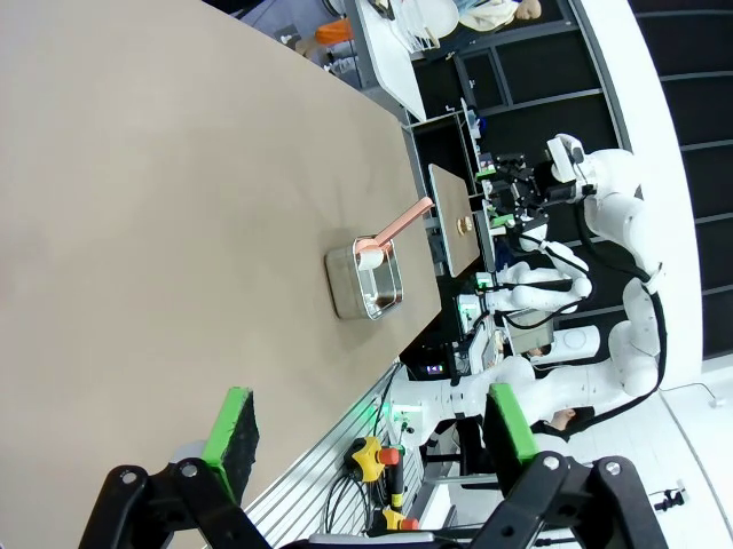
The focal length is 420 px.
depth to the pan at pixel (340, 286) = 61 centimetres
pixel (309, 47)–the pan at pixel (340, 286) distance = 238 centimetres
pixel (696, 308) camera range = 374 centimetres
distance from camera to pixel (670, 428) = 304 centimetres
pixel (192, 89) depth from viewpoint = 40 centimetres
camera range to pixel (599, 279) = 429 centimetres
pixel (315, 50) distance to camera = 245 centimetres
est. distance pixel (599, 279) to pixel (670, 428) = 191 centimetres
